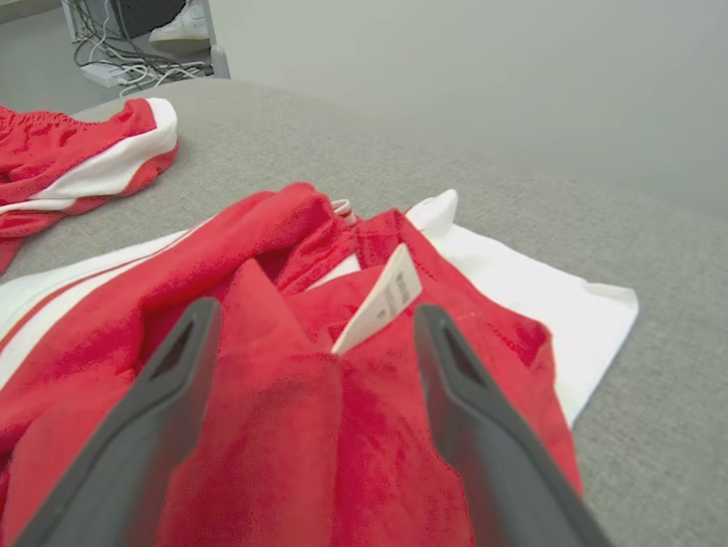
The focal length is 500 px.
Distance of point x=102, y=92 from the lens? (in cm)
150.9 cm
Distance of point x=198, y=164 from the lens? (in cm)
33.9 cm
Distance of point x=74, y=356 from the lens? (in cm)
13.1 cm
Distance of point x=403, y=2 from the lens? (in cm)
64.7 cm
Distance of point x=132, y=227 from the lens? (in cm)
28.1 cm
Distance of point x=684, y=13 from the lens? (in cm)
46.3 cm
